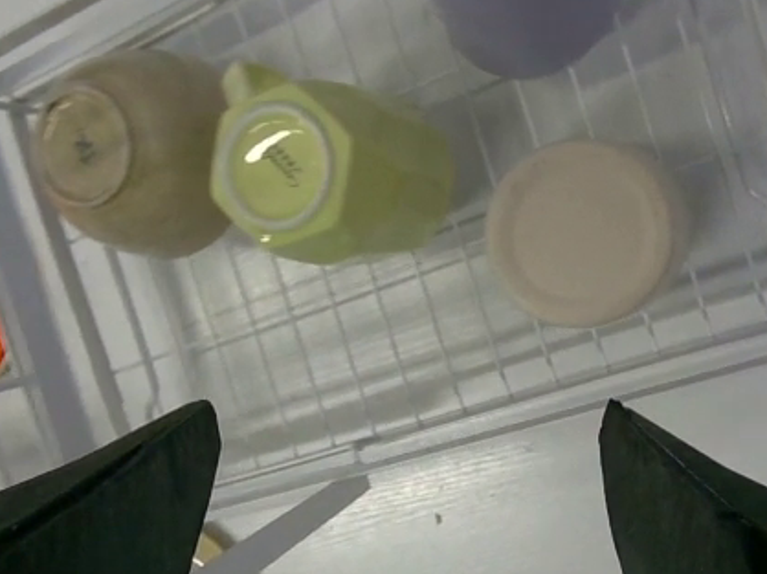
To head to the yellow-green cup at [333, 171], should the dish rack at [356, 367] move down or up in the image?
Up
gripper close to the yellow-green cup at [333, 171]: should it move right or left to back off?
Right
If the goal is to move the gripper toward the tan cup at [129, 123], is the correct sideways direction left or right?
Left
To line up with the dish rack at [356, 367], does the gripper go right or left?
Left
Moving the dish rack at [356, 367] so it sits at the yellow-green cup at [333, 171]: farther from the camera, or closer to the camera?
Closer
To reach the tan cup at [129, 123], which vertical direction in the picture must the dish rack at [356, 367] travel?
Up
